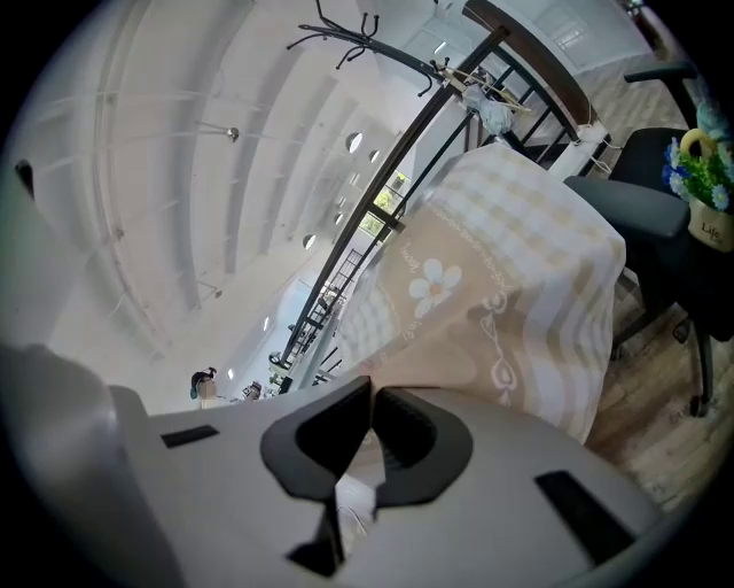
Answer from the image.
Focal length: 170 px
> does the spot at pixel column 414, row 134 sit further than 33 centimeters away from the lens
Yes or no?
Yes.
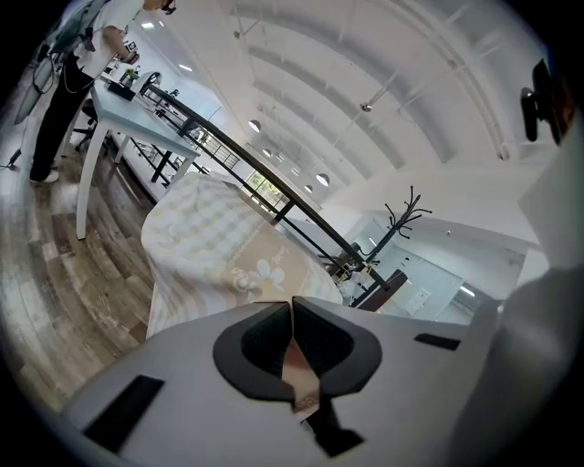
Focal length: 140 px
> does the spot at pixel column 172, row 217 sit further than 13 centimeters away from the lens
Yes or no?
Yes.
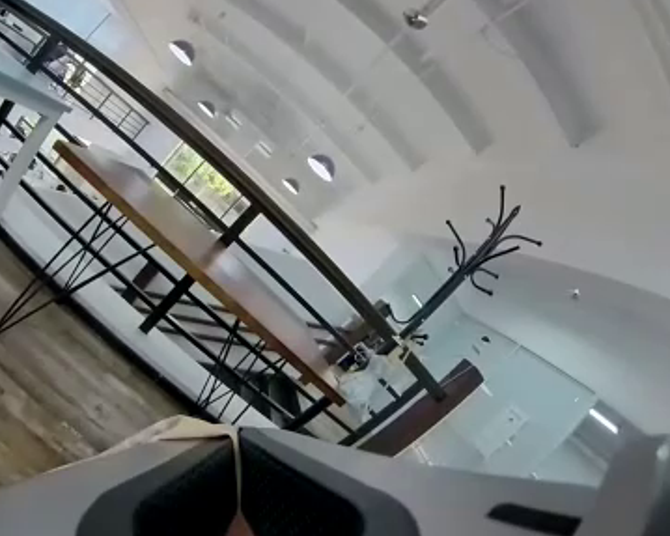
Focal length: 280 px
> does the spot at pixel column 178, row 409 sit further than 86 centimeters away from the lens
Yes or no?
Yes.
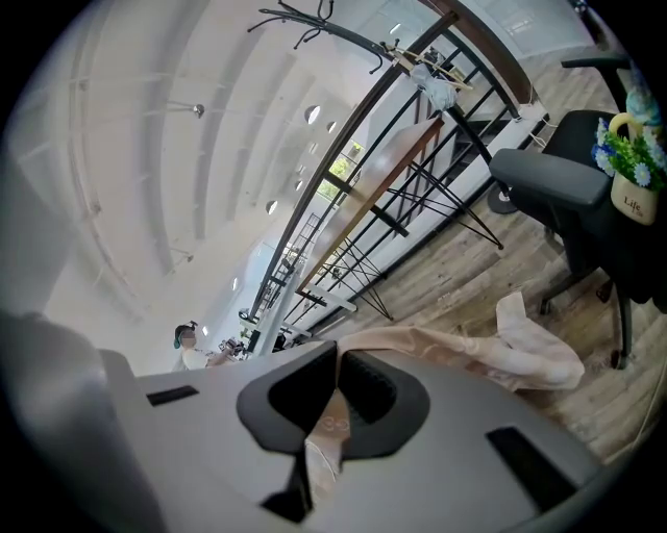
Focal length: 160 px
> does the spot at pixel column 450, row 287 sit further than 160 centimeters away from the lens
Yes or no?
No.
